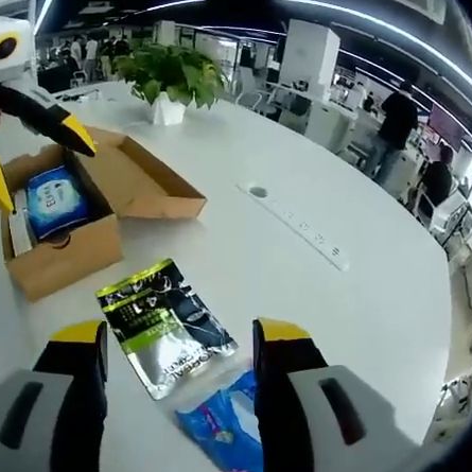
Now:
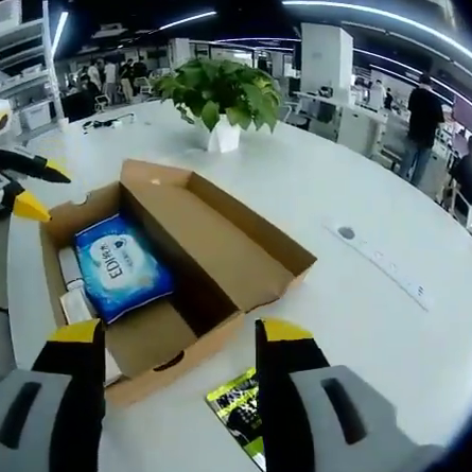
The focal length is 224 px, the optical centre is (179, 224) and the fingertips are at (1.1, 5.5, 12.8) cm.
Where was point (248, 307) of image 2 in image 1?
[122, 214]
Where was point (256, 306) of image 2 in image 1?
[131, 216]
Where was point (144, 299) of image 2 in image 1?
[67, 221]
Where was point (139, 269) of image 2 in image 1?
[67, 201]
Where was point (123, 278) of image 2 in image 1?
[55, 207]
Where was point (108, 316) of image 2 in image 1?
[41, 231]
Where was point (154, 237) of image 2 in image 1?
[82, 180]
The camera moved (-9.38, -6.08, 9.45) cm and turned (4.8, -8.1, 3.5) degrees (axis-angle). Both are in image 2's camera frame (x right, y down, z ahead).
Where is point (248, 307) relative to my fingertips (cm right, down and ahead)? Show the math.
In image 1: (122, 214)
Lens distortion: too large to triangulate
Depth by eye ≈ 18.3 cm
Right of the camera ≈ 6.2 cm
Down from the camera ≈ 7.3 cm
From the fingertips = (right, down, depth) - fingertips = (6.2, 7.3, 18.3) - (1.1, 5.5, 12.8) = (5.1, 1.8, 5.5) cm
Would the fingertips close on that exact spot? no
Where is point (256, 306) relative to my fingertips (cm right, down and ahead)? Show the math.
In image 1: (131, 216)
Lens distortion: too large to triangulate
Depth by eye ≈ 18.8 cm
Right of the camera ≈ 7.1 cm
Down from the camera ≈ 7.5 cm
From the fingertips = (right, down, depth) - fingertips = (7.1, 7.5, 18.8) - (1.1, 5.5, 12.8) = (6.0, 2.0, 6.0) cm
Would the fingertips close on that exact spot? no
